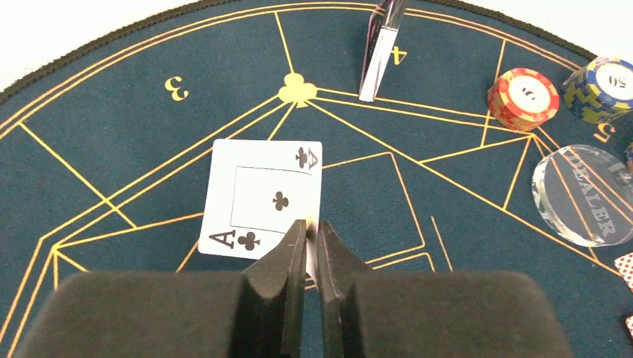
The thin pale strip seen at (381, 49) from the round dark mat seen at (113, 149), distance?
[A] 6.5 inches
[B] 11.7 inches
[C] 3.6 inches
[A] 6.5 inches
how far between the spot at pixel (533, 294) and the spot at pixel (370, 159)
[A] 6.5 inches
[B] 24.1 inches
[C] 46.5 inches
[D] 12.5 inches
[A] 6.5 inches
How far is the spot at pixel (92, 191) from me, looking through this camera?
[A] 12.2 inches
[B] 3.8 inches
[C] 21.9 inches
[D] 6.8 inches
[D] 6.8 inches
From this vantage point, how far off is the round dark mat seen at (113, 149)?
[A] 7.1 inches
[B] 14.3 inches
[C] 3.6 inches
[A] 7.1 inches
